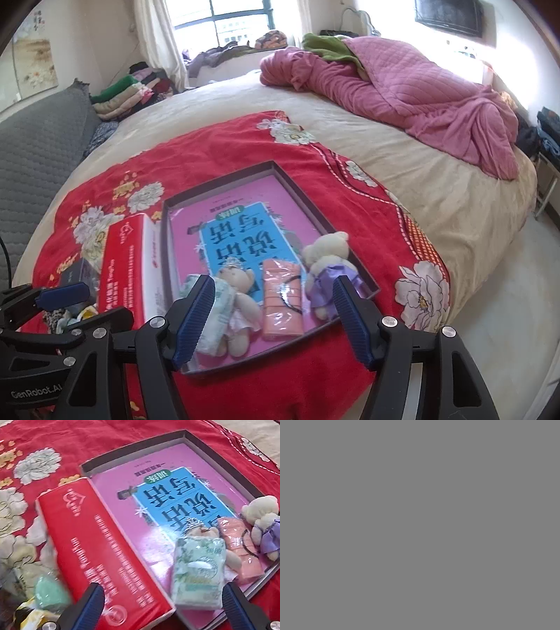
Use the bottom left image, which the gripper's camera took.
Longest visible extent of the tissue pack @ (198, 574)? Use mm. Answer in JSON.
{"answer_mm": 78}
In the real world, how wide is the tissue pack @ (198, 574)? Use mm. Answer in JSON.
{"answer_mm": 53}
